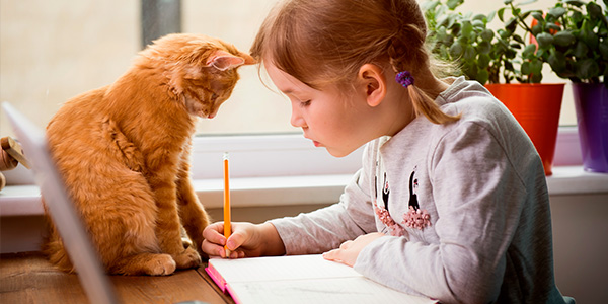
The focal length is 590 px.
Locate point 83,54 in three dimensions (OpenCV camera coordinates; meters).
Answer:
(-0.52, -0.23, 1.38)

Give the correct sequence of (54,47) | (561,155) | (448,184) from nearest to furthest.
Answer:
(448,184) → (54,47) → (561,155)

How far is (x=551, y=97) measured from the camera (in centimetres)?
140

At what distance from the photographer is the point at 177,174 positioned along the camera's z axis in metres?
1.04

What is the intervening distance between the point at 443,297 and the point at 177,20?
964 mm

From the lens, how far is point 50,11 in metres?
1.35

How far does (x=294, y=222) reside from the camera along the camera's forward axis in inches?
42.4

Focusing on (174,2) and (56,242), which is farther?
(174,2)

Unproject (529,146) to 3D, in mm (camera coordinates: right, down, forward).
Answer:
(340, -8, 885)

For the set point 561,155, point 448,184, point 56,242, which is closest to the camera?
point 448,184

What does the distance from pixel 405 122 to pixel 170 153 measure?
0.38m

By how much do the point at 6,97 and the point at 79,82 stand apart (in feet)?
0.53

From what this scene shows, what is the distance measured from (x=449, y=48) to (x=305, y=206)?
0.49 metres

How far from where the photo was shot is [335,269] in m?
0.90

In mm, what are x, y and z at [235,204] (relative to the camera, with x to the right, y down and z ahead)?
(-148, 113, 1271)

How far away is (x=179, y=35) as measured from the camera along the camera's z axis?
1.03 meters

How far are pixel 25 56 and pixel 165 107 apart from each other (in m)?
0.58

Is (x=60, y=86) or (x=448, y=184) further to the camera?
(x=60, y=86)

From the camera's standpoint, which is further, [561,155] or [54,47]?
[561,155]

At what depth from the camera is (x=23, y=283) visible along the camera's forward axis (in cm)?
91

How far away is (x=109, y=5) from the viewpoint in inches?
54.6

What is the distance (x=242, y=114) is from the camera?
151 cm

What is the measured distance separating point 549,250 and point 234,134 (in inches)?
33.4
